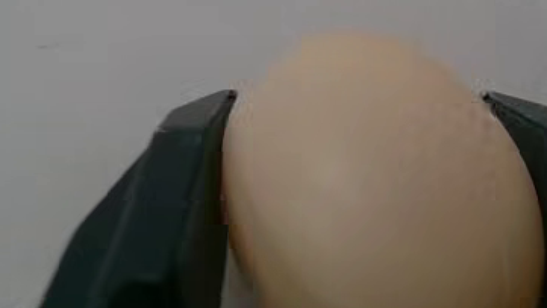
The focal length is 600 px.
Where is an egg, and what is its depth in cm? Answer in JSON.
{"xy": [387, 238], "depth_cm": 6.5}
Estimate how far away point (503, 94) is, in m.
0.103
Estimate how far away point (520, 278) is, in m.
0.068
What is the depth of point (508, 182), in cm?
7.1
